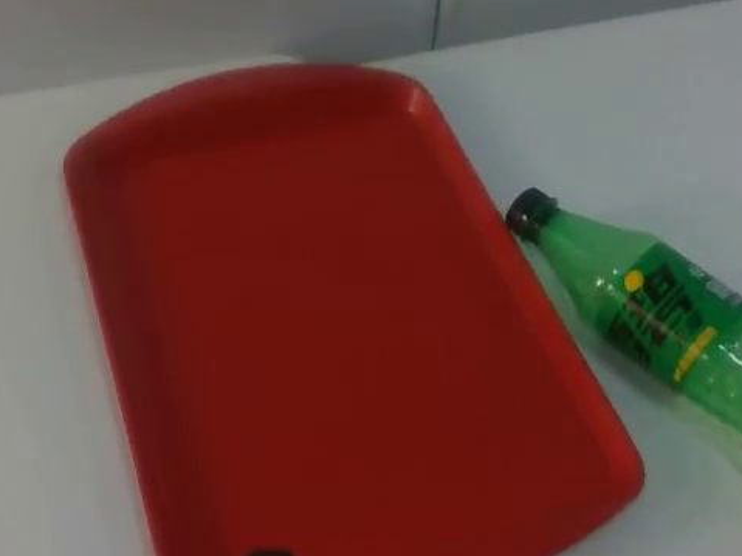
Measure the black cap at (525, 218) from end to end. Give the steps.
True size ≈ 2.9 cm
Edge pixels: (515, 234), (543, 193)
Apparent size = √((543 − 515)² + (234 − 193)²) = 50 px
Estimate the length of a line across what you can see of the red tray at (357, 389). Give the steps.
True size ≈ 25.3 cm
Edge pixels: (119, 391), (538, 286)
Apparent size = √((538 − 119)² + (391 − 286)²) = 432 px
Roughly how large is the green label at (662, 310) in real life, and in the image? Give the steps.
True size ≈ 5.9 cm
Edge pixels: (619, 280), (712, 345)
Apparent size = √((712 − 619)² + (345 − 280)²) = 113 px
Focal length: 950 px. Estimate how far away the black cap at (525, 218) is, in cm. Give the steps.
Depth = focal length × true size / apparent size = 950 × 2.9 / 50 = 55.1 cm
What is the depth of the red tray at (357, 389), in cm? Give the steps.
Depth = focal length × true size / apparent size = 950 × 25.3 / 432 = 55.6 cm
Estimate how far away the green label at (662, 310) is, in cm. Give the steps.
Depth = focal length × true size / apparent size = 950 × 5.9 / 113 = 49.6 cm
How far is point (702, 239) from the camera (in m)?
0.61
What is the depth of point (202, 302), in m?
0.57
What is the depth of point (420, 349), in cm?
55.2
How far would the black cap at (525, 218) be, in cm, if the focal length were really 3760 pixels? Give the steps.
Depth = focal length × true size / apparent size = 3760 × 2.9 / 50 = 218.1 cm
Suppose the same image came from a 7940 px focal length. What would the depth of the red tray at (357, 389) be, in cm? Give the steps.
Depth = focal length × true size / apparent size = 7940 × 25.3 / 432 = 465.0 cm
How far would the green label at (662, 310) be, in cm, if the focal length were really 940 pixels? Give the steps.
Depth = focal length × true size / apparent size = 940 × 5.9 / 113 = 49.1 cm
